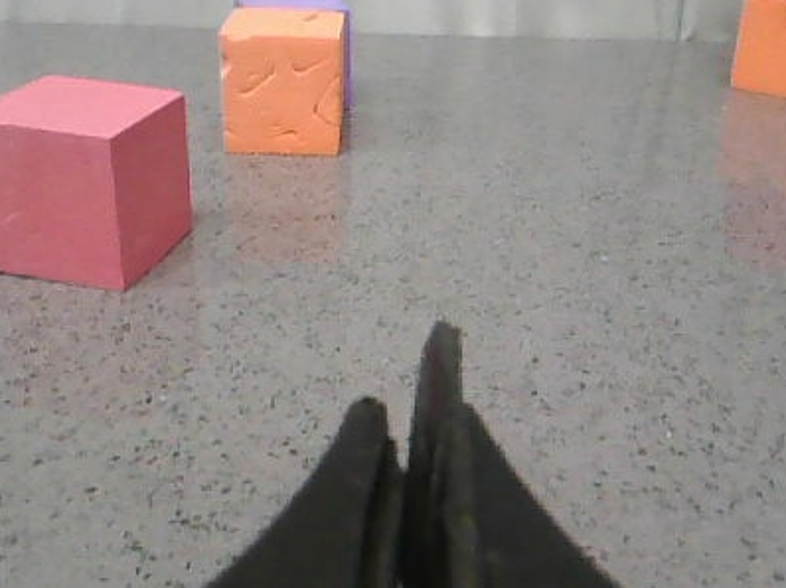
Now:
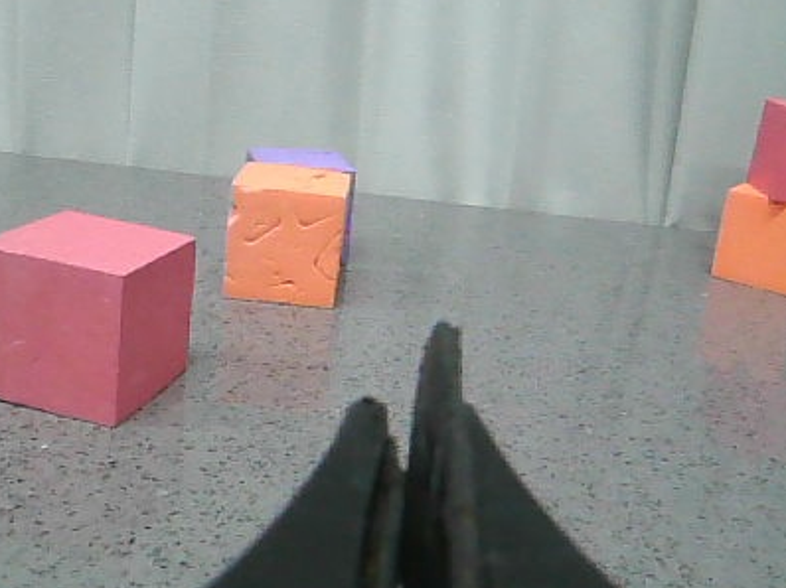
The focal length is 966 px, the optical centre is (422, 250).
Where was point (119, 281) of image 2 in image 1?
[106, 144]
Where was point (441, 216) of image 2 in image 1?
[446, 50]
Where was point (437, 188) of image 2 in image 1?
[438, 20]
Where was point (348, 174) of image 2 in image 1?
[341, 13]
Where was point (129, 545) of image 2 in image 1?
[146, 404]
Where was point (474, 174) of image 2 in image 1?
[477, 2]
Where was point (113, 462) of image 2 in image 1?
[125, 325]
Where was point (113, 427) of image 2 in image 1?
[122, 291]
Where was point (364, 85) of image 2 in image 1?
out of view
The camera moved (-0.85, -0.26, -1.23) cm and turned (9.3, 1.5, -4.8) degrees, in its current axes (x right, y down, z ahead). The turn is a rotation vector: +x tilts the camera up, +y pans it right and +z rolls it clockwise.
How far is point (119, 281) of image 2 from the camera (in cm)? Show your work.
Same point in image 1: (106, 144)
Lens distortion: small
Without the rotation = (106, 144) rotated by (-9.3, -1.5, 4.8) degrees = (83, 274)
Shift in x = 83 - 119 = -36 px
Pixels from centre = 83 - 422 = -339 px
Depth = (focal length * move right - pixels from centre * move ahead) / shift = (966 * (-0.85) - (-339) * (-1.23)) / (-36) = (-821.1 - 416.97) / (-36) = -1238.07 / (-36) = 34.4 cm
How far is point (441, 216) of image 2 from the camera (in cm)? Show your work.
Same point in image 1: (446, 50)
Lens distortion: small
Without the rotation = (446, 50) rotated by (-9.3, -1.5, 4.8) degrees = (430, 211)
Shift in x = 430 - 441 = -11 px
Pixels from centre = 430 - 422 = 8 px
Depth = (focal length * move right - pixels from centre * move ahead) / shift = (966 * (-0.85) - 8 * (-1.23)) / (-11) = (-821.1 - (-9.84)) / (-11) = -811.26 / (-11) = 73.8 cm
